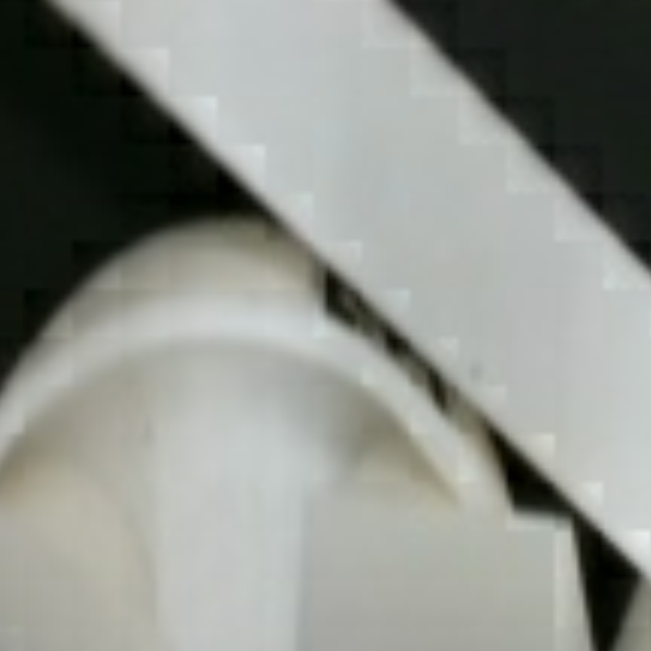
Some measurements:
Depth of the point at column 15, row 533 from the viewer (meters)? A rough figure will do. I'd estimate 0.13m.
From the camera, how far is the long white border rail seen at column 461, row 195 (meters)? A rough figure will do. About 0.12m.
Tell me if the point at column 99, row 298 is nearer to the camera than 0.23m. Yes.
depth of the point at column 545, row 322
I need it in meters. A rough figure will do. The depth is 0.12m.
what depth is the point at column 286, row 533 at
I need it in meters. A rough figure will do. It's roughly 0.15m from the lens.
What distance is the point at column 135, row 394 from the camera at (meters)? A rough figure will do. I'd say 0.15m.
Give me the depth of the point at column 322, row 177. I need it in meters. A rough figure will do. 0.12m from the camera.
